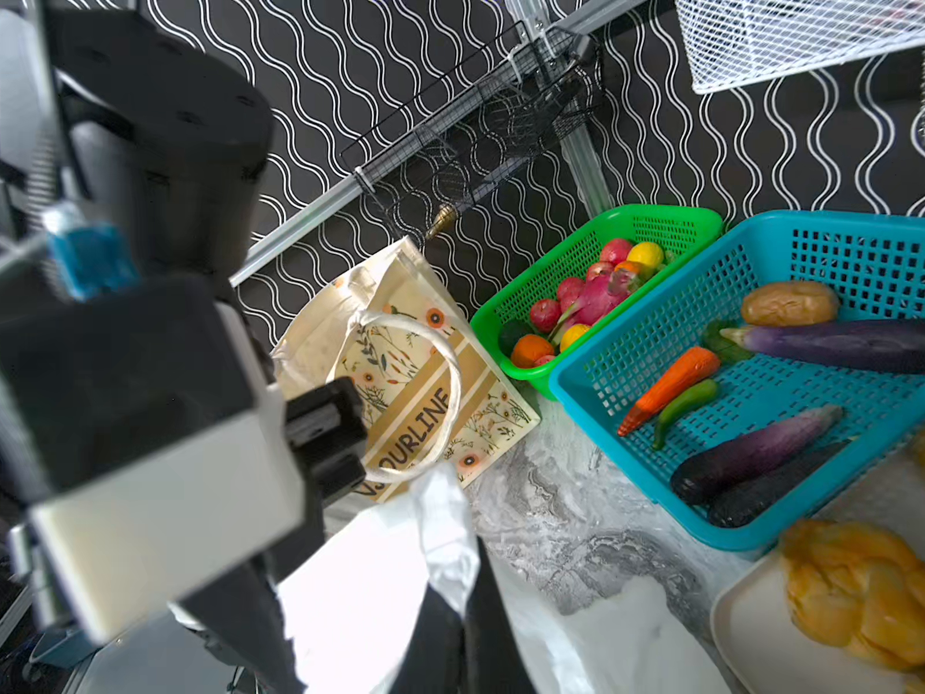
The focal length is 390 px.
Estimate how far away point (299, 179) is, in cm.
60.0
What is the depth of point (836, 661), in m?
0.27
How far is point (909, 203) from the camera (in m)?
0.36
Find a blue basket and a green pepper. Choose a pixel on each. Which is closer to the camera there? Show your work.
Blue basket: at (899, 266), depth ≈ 37.7 cm
Green pepper: at (698, 394), depth ≈ 44.7 cm
Depths: 37.7 < 44.7
Closer: blue basket
